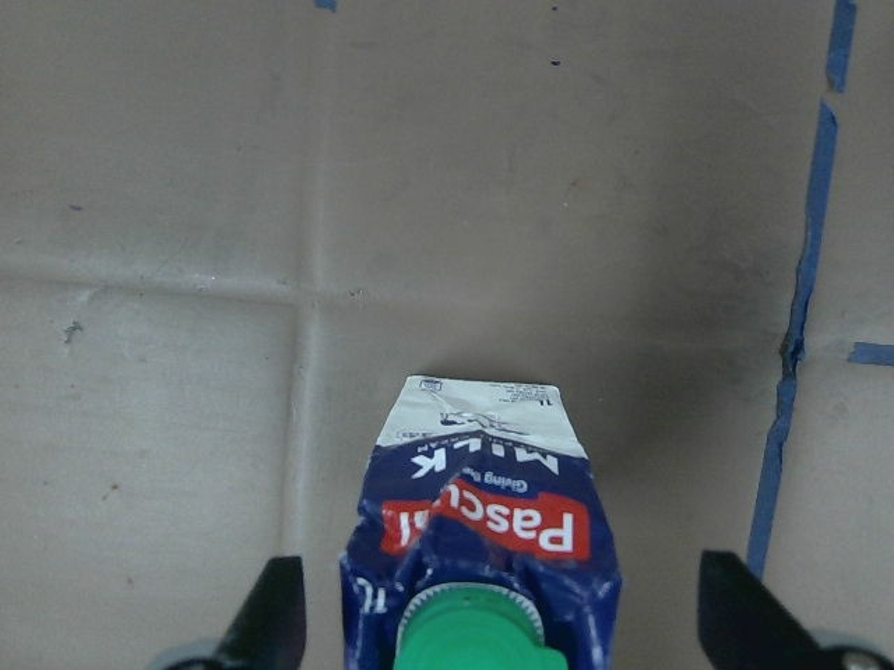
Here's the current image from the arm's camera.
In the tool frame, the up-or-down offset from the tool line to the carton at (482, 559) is 1.0 cm up.
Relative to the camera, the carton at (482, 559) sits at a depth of 14.4 cm.
